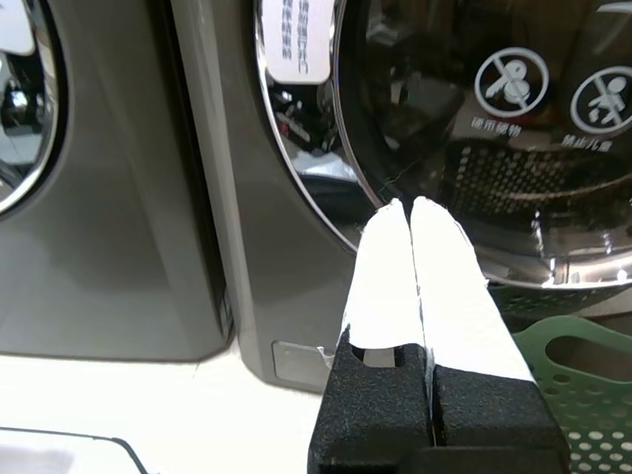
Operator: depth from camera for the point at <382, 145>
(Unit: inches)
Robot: 15.6
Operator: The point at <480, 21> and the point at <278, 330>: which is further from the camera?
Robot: point at <278, 330>
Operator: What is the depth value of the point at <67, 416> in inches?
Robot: 29.5
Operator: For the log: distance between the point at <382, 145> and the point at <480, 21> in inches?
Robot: 4.7
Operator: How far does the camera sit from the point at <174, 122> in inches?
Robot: 19.3
